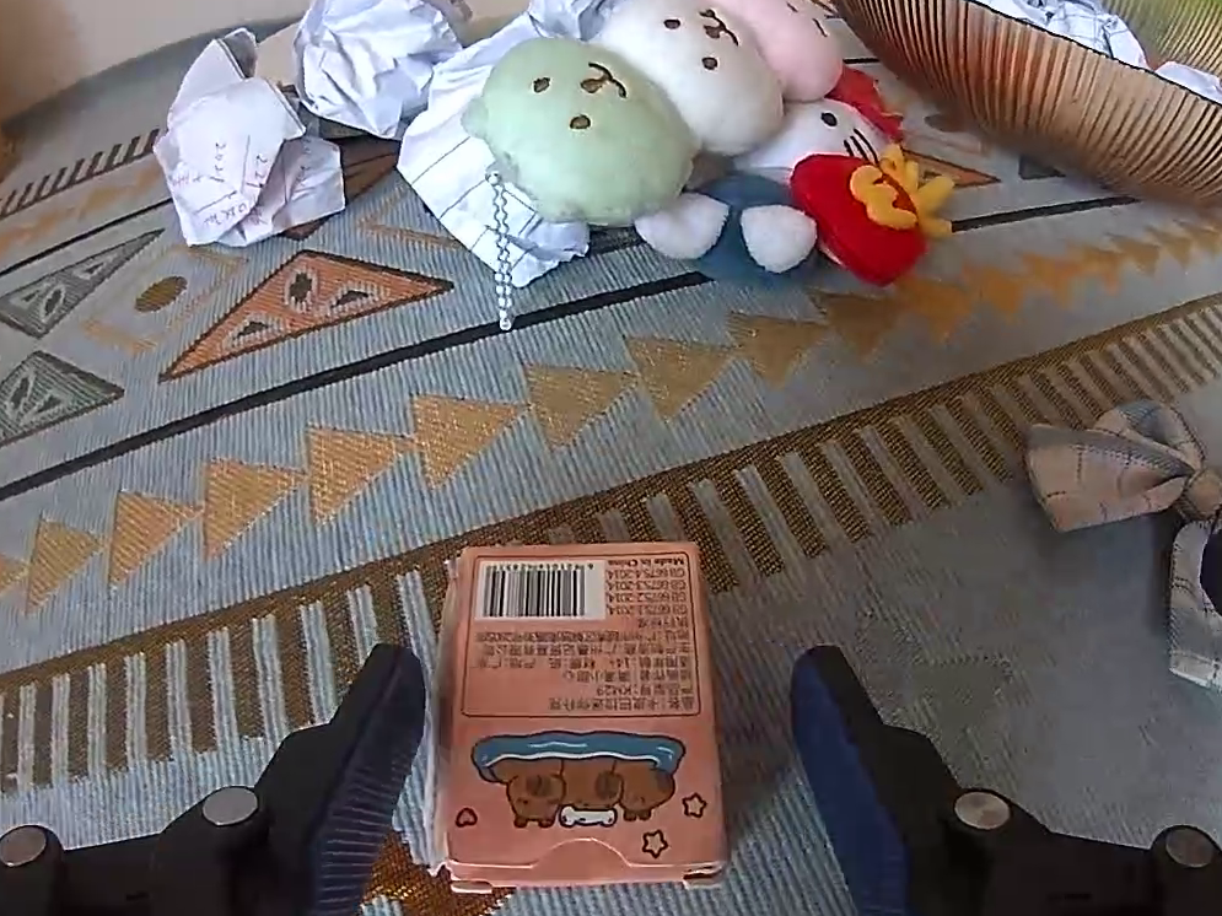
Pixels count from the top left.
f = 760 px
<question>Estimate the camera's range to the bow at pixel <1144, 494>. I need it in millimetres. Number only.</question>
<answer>137</answer>
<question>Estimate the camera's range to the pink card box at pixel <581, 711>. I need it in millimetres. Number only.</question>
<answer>109</answer>
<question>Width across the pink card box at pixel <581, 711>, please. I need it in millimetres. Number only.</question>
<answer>42</answer>
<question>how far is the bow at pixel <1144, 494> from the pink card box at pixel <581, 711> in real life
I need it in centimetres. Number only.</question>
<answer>13.1</answer>
